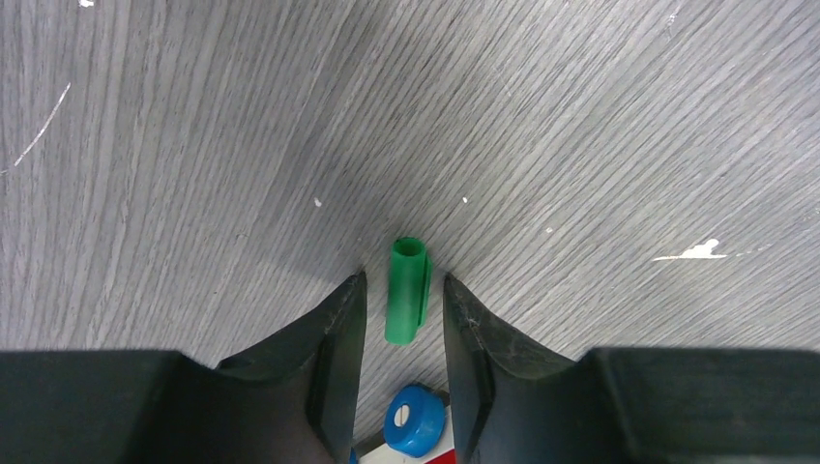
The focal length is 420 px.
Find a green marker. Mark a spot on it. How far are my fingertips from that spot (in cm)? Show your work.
Where the fingertips would meet: at (402, 284), depth ≈ 14.9 cm
Green marker: at (411, 265), depth ≈ 13.5 cm
Forward = object depth - fingertip depth = 13.5 - 14.9 = -1.4 cm
Right of the fingertips ≈ 0.3 cm
Down from the fingertips ≈ -0.8 cm
Distance = sqrt(forward^2 + right^2 + down^2) = sqrt((-1.4)^2 + 0.3^2 + (-0.8)^2) = 1.6 cm
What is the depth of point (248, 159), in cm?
12.1
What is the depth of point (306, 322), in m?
0.098
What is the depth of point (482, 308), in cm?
10.8
